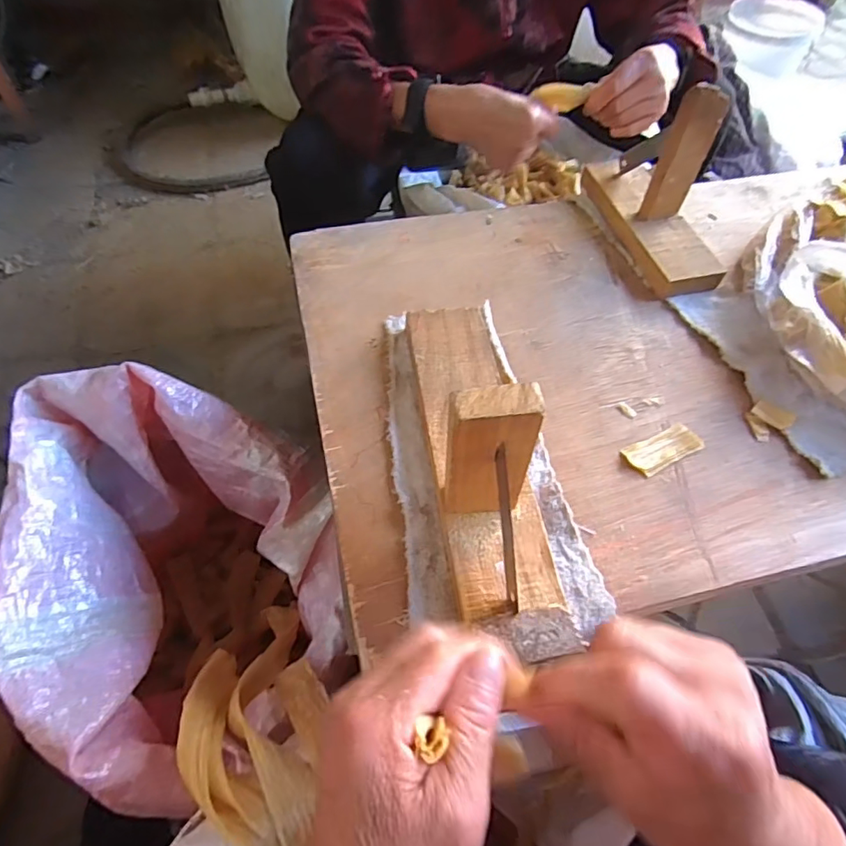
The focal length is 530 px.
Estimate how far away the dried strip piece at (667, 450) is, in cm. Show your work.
Edge pixels: (629, 466), (695, 433)
Physical span ≈ 5.3 cm
Span in pixels = √((695 - 629)² + (466 - 433)²) = 74 px
Distance = focal length × physical span / span in pixels = 530 × 5.3 / 74 = 38.0 cm
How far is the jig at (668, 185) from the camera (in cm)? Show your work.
Edge pixels: (693, 87), (693, 292)
Physical span ≈ 17.7 cm
Span in pixels = 292 - 87 = 205 px
Distance = focal length × physical span / span in pixels = 530 × 17.7 / 205 = 45.8 cm
